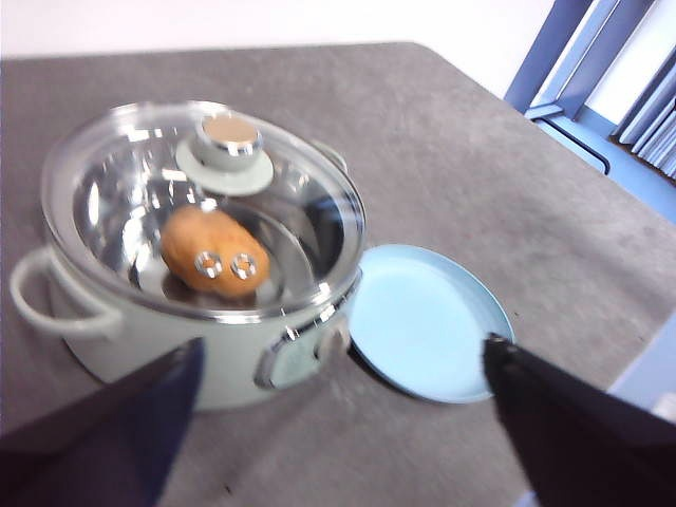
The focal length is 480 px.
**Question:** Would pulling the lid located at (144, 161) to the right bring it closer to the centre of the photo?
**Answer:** yes

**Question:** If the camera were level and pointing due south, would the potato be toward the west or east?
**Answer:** east

